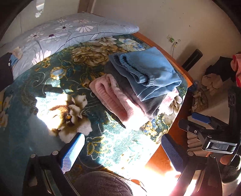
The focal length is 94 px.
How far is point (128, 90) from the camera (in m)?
0.24
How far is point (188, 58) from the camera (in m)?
1.19
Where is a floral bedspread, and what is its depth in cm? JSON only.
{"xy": [49, 84], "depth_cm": 25.9}
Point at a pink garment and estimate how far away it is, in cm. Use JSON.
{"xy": [119, 102], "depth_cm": 24.5}
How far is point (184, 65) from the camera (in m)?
1.33
